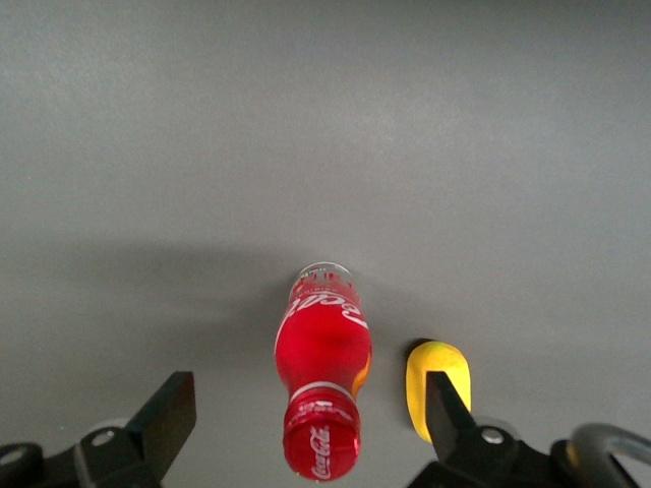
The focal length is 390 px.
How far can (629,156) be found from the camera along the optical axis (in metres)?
0.30

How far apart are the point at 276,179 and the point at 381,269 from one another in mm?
107

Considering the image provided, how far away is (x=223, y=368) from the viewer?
31.6 cm

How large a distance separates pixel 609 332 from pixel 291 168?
0.29 meters

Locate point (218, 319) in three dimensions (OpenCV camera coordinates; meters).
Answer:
(-0.089, 0.060, 0.309)

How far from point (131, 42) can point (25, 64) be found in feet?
0.25

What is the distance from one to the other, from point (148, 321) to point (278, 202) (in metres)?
0.14

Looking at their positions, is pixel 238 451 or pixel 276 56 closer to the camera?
pixel 276 56

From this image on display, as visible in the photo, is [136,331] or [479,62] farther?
[136,331]

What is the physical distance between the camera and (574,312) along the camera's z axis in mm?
315

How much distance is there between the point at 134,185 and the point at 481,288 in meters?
0.28

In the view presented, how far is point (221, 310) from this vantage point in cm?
30.8

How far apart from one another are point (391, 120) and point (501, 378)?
0.23m

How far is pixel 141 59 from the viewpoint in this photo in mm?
278

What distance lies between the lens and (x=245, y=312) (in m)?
0.31

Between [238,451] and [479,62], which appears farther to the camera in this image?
[238,451]

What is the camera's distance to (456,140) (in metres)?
0.29

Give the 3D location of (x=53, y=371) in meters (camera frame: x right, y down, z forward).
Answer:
(-0.224, 0.103, 0.313)

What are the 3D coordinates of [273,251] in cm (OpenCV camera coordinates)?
(-4.4, 0.6, 30.2)

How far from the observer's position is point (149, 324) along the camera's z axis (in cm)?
30.9

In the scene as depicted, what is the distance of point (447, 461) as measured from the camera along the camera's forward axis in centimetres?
8.6
